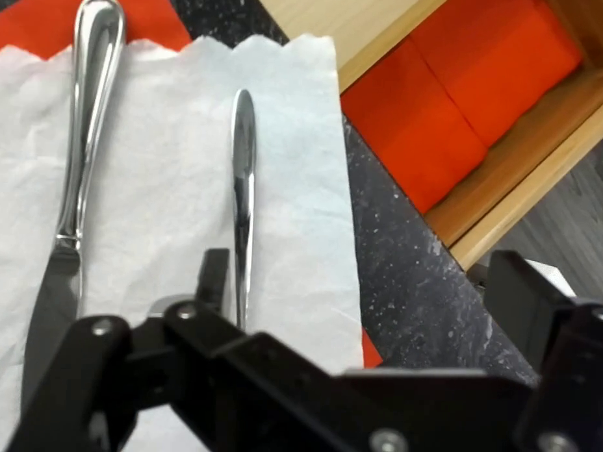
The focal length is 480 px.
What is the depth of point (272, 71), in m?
0.235
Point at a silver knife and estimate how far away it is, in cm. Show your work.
Position in the image: (243, 125)
Opposite edges: (243, 89), (247, 307)
Apparent span = sqrt((247 - 243)**2 + (307 - 89)**2) = 218 px
Physical span ~ 11.0 cm
Distance = focal length * physical span / apparent span = 480 * 11.0 / 218 = 24.2 cm
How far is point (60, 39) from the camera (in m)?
0.212
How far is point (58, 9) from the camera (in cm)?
21.1
